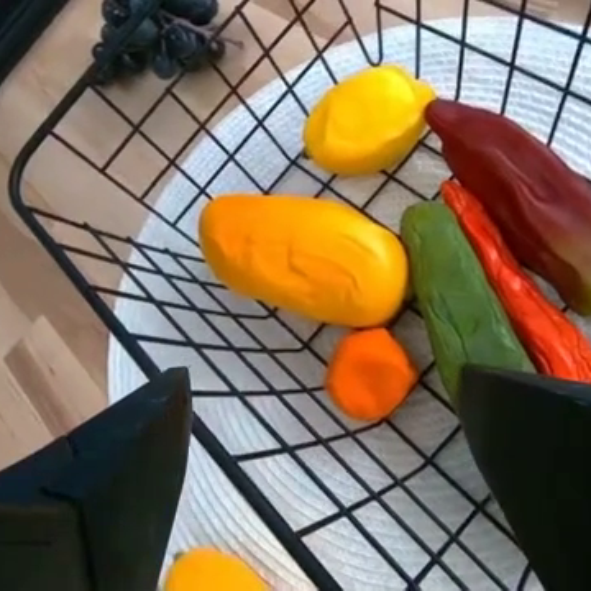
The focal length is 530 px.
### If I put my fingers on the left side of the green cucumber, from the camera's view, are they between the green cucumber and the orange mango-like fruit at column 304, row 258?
Yes

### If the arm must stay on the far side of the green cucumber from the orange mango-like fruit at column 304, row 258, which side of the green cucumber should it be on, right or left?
Right

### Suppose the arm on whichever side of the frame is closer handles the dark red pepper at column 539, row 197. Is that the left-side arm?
No

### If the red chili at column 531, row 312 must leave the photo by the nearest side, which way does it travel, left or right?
Right

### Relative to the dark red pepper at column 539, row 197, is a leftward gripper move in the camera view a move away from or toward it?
Away from

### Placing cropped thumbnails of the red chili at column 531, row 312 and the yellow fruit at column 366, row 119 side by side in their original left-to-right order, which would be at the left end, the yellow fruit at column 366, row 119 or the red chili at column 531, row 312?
The yellow fruit

